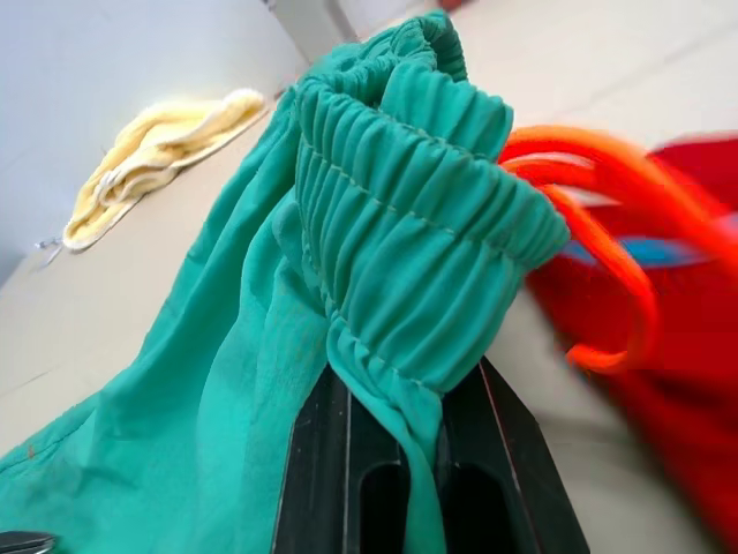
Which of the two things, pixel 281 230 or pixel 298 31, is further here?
pixel 298 31

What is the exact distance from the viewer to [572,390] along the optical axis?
13.8cm

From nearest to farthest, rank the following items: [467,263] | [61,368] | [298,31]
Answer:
[467,263] < [61,368] < [298,31]

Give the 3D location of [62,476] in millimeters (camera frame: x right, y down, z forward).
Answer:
(-150, 99, 216)

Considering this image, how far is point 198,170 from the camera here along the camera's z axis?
59.3 cm

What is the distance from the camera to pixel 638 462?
11.7 cm

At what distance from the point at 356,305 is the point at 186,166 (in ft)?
2.10

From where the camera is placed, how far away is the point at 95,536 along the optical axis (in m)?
0.19

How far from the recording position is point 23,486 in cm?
23.9

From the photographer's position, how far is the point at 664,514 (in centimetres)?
10.8

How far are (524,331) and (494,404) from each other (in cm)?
10.3

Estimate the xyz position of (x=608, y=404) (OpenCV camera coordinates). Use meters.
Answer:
(0.069, 0.039, 0.130)

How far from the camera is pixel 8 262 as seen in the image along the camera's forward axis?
0.81 m

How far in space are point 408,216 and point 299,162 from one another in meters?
0.03

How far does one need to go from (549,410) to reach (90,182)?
2.349 ft

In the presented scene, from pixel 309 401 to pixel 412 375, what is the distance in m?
0.01

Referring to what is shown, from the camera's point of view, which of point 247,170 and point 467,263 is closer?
point 467,263

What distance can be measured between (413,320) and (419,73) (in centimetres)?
3.6

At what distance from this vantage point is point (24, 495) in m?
0.23

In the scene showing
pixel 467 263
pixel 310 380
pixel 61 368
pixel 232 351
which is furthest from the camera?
pixel 61 368

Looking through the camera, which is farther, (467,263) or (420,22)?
(420,22)

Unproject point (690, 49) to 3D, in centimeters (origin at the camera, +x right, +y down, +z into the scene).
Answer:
(16.4, -11.4, 23.0)

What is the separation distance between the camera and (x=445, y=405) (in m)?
0.06
